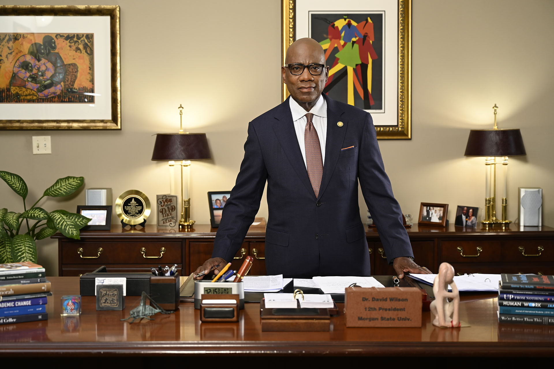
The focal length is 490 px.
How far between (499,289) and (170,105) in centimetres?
279

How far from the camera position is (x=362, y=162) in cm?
218

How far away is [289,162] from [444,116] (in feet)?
6.50

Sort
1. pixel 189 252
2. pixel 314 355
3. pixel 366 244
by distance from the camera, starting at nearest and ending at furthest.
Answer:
pixel 314 355
pixel 366 244
pixel 189 252

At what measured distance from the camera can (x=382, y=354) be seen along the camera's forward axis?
4.03 feet

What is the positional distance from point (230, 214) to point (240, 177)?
0.19m

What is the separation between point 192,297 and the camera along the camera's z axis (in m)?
1.66

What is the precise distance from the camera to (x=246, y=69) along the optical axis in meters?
3.63

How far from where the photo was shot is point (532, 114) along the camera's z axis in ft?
12.1

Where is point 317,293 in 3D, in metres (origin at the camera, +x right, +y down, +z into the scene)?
(0.14, 0.37, 1.64)

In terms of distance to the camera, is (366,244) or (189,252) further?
(189,252)

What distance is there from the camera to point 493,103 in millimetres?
3680

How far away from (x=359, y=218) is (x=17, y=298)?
1.42 meters

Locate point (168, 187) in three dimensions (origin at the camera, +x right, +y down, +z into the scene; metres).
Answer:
(-0.82, 0.02, 3.68)

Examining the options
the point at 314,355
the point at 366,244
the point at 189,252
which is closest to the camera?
the point at 314,355

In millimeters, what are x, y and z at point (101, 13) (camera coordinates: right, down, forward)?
(-1287, -1255, 3574)

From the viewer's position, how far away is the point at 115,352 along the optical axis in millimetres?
1232

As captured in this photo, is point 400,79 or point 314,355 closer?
point 314,355

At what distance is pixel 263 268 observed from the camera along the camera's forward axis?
10.5ft

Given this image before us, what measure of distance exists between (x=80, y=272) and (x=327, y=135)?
2000 mm

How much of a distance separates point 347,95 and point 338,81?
127 mm

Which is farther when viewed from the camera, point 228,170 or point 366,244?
point 228,170

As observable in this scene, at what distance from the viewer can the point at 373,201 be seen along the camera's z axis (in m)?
2.11
